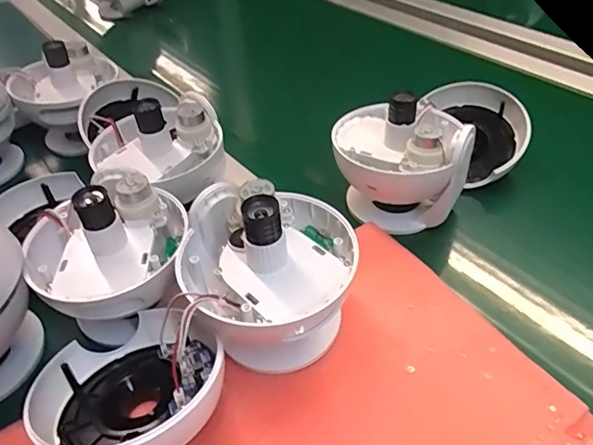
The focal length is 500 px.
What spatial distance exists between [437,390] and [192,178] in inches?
10.14

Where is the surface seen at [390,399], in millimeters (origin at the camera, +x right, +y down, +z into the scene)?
(62, 117, 333)

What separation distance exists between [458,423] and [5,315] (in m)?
0.299

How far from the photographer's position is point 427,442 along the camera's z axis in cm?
31.2

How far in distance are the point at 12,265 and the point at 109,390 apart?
0.342ft

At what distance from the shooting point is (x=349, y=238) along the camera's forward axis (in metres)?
0.339

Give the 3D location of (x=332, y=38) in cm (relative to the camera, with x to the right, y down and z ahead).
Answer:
(9.7, -49.8, 135.5)

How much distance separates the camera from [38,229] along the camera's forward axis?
15.08 inches

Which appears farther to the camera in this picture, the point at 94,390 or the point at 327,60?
the point at 327,60

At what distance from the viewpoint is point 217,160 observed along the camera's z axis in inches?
17.82

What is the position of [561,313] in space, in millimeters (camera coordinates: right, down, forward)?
(202, 69, 382)

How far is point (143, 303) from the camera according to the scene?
0.349 metres

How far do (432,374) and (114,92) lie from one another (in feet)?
1.399

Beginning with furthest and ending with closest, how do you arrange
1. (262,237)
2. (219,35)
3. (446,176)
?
(219,35)
(446,176)
(262,237)

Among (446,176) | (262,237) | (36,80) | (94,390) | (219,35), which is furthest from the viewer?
(219,35)

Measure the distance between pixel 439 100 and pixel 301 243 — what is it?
28.4 cm

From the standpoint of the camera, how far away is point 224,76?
4.593 feet

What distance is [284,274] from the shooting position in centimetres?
32.5

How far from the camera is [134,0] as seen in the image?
842 mm

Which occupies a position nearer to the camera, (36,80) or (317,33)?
(36,80)

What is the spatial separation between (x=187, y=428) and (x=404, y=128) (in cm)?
28.6

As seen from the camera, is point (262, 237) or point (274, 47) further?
point (274, 47)

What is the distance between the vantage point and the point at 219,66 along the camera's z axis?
1.377m
